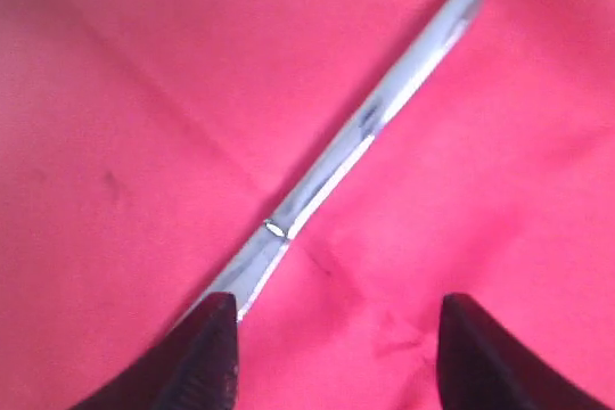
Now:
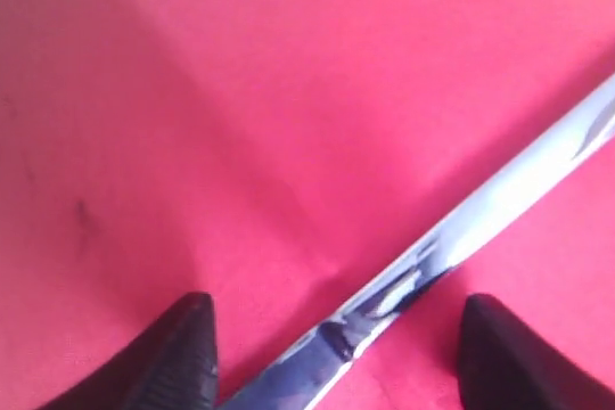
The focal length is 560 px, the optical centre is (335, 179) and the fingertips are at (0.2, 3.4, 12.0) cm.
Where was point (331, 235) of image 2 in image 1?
[265, 165]
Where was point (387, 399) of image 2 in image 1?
[314, 262]
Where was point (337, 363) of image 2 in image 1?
[280, 244]
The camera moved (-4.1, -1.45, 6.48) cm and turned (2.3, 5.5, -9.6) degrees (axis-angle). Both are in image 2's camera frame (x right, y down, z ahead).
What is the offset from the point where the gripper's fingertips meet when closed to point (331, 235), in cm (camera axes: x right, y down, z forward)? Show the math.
Match in image 1: (265, 165)
Lens distortion: small
With the camera's turn undone = (265, 165) rotated by (-2.3, -5.5, 9.6) degrees = (211, 171)
Shift in x = 211 - 331 = -120 px
Pixels from centre = 211 - 335 = -124 px
Depth = (focal length * move right - pixels from centre * move ahead) / shift = (560 * (-4.1) - (-124) * 6.48) / (-120) = (-2296 - (-803.52)) / (-120) = -1492.48 / (-120) = 12.4 cm
Right of the camera = (x - centre x) * depth / focal length = (331 - 335) * 12.4 / 560 = -0.1 cm
Down from the camera = (y - centre y) * depth / focal length = (235 - 179) * 12.4 / 560 = 1.2 cm
Offset = (right, down, depth) - fingertips = (-0.1, 1.2, 12.4) - (0.2, 3.4, 12.0) = (-0.3, -2.2, 0.4) cm
Between the fingers? no
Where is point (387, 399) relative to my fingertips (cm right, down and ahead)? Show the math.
Match in image 1: (314, 262)
Lens distortion: small
With the camera's turn undone = (314, 262) rotated by (-2.3, -5.5, 9.6) degrees = (244, 277)
Shift in x = 244 - 387 = -143 px
Pixels from centre = 244 - 335 = -91 px
Depth = (focal length * move right - pixels from centre * move ahead) / shift = (560 * (-4.1) - (-91) * 6.48) / (-143) = (-2296 - (-589.68)) / (-143) = -1706.32 / (-143) = 11.9 cm
Right of the camera = (x - centre x) * depth / focal length = (387 - 335) * 11.9 / 560 = 1.1 cm
Down from the camera = (y - centre y) * depth / focal length = (399 - 179) * 11.9 / 560 = 4.7 cm
Offset = (right, down, depth) - fingertips = (1.1, 4.7, 11.9) - (0.2, 3.4, 12.0) = (0.9, 1.3, -0.1) cm
Between the fingers? maybe
